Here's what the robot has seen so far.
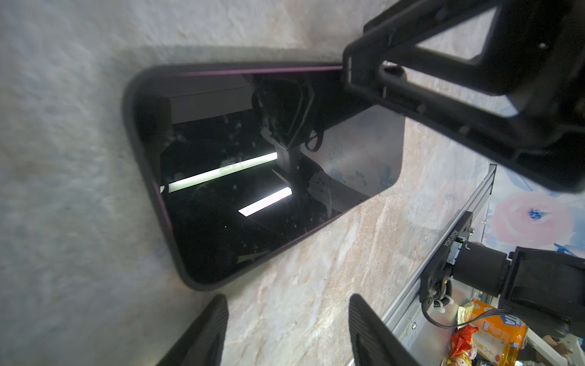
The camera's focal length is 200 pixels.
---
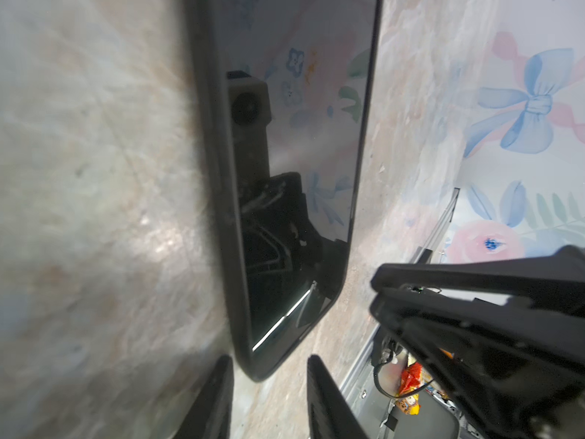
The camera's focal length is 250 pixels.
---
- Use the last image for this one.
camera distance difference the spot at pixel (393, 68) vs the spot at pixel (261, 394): 22 millimeters
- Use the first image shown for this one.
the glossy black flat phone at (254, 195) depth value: 92 millimeters
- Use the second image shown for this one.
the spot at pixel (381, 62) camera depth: 131 millimeters
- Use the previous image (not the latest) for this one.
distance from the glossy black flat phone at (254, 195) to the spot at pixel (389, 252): 172 millimeters
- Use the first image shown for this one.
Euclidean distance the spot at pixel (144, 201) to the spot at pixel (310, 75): 87 millimeters
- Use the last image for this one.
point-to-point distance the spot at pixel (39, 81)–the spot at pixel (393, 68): 153 millimeters
